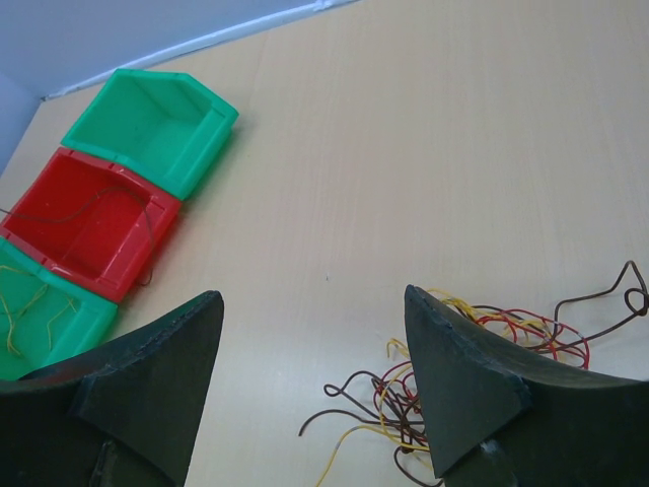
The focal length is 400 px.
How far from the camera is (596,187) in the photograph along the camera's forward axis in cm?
28.7

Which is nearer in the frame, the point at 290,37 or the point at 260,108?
the point at 260,108

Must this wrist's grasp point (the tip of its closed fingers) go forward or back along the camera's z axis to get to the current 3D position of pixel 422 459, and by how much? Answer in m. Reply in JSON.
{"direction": "forward", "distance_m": 0.107}

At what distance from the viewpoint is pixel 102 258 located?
471 mm

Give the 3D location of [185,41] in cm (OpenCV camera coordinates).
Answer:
(-22.4, -32.4, 62.8)

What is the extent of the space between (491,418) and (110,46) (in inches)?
31.25

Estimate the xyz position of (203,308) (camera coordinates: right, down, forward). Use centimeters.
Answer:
(-3.9, 2.0, 12.6)

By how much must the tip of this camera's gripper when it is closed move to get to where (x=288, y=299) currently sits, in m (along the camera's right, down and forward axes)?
(-0.028, 0.027, 0.200)

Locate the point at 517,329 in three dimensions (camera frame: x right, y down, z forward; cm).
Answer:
(12.9, 5.6, 26.8)

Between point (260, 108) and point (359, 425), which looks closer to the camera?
point (359, 425)

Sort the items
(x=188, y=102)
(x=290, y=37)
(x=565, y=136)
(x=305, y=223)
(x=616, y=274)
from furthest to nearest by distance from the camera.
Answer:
(x=290, y=37) → (x=188, y=102) → (x=305, y=223) → (x=565, y=136) → (x=616, y=274)

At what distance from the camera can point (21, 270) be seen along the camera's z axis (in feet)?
1.54

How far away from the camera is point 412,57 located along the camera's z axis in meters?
0.42

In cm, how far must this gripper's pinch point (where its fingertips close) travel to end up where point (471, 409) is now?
7.7

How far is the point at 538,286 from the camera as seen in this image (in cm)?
27.4

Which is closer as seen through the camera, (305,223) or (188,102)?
(305,223)

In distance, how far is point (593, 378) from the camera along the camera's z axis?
66mm

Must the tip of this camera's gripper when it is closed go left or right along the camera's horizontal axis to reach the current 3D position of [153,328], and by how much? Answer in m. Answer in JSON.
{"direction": "left", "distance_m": 0.040}

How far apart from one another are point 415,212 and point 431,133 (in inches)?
3.25

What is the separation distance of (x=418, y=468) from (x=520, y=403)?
23.2 centimetres

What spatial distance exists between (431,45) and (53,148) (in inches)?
23.87

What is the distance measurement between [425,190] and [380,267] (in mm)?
78

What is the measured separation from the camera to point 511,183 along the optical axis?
31.4 cm

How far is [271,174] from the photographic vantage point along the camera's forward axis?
0.42m

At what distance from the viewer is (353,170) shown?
1.252 ft

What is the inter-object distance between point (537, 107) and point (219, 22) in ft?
1.56

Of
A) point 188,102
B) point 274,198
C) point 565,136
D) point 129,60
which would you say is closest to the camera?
point 565,136
